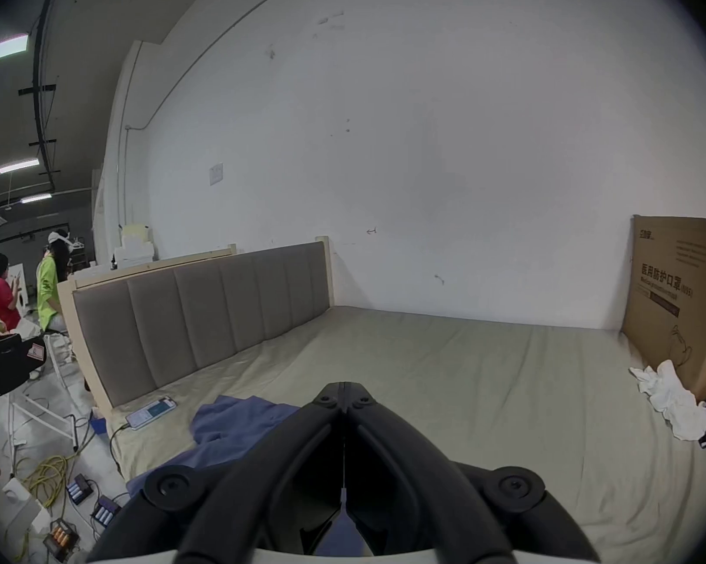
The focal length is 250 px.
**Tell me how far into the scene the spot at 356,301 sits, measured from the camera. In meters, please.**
around 1.333 m

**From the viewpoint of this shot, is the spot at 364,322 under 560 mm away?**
no

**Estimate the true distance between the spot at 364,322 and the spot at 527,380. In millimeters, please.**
around 698 mm

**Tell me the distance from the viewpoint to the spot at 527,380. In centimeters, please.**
around 53.0 cm

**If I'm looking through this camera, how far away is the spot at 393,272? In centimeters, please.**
around 119.3 cm

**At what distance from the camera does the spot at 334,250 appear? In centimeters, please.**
around 133.7 cm

